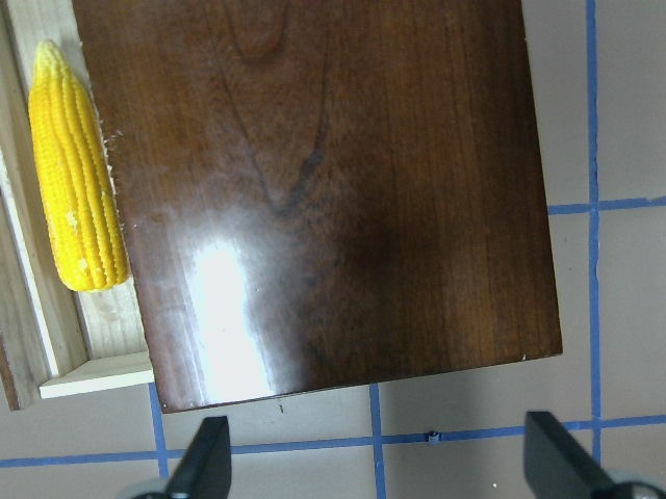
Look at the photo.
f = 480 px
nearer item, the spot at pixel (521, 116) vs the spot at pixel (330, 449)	the spot at pixel (521, 116)
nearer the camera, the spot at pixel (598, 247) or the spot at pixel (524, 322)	the spot at pixel (524, 322)
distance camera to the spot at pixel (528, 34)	482 mm
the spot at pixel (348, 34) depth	284 mm
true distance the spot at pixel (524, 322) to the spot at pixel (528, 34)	326 mm
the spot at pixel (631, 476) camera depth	528 mm
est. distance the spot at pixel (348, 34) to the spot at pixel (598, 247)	368 mm
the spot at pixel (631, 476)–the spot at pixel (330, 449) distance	333 mm
